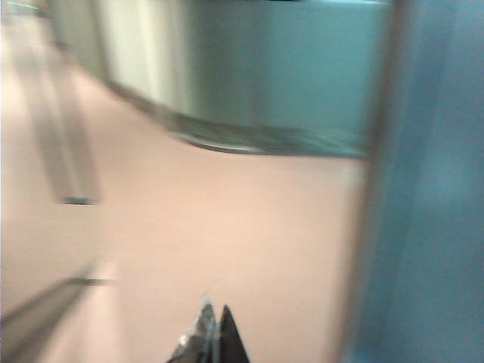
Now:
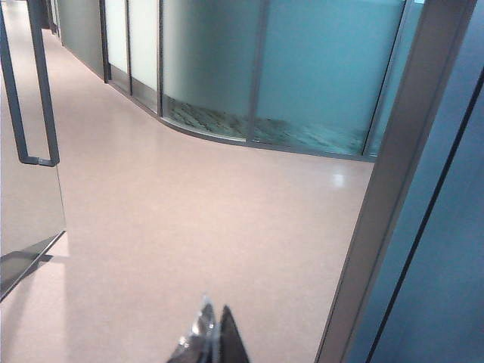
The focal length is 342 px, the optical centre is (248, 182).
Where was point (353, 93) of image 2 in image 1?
[355, 94]
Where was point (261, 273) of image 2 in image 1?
[279, 279]
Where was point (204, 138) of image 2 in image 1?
[216, 150]
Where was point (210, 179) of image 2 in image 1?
[226, 191]
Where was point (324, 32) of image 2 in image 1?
[321, 41]
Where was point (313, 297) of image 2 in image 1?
[328, 298]
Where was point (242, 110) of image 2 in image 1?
[249, 121]
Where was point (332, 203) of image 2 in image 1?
[341, 204]
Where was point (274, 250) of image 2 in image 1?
[290, 257]
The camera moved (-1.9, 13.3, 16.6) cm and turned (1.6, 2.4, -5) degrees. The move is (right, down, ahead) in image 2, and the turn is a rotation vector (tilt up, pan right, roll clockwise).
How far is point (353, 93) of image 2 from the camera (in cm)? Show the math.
In image 1: (355, 94)
Lens distortion: small
With the camera's turn undone = (355, 94) rotated by (-1.6, -2.4, 5) degrees = (346, 114)
Disparity in y = 114 - 93 = 21 px
Pixels from centre = 114 - 182 = -68 px
Depth = (focal length * move down - pixels from centre * move ahead) / disparity = (342 * 13.3 - (-68) * 16.6) / 21 = (4548.6 - (-1128.8)) / 21 = 5677.4 / 21 = 270.4 cm
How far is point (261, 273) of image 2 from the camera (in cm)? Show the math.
In image 1: (279, 279)
Lens distortion: small
With the camera's turn undone = (279, 279) rotated by (-1.6, -2.4, 5) degrees = (256, 291)
Disparity in y = 291 - 273 = 18 px
Pixels from centre = 291 - 182 = 109 px
Depth = (focal length * move down - pixels from centre * move ahead) / disparity = (342 * 13.3 - 109 * 16.6) / 18 = (4548.6 - 1809.4) / 18 = 2739.2 / 18 = 152.2 cm
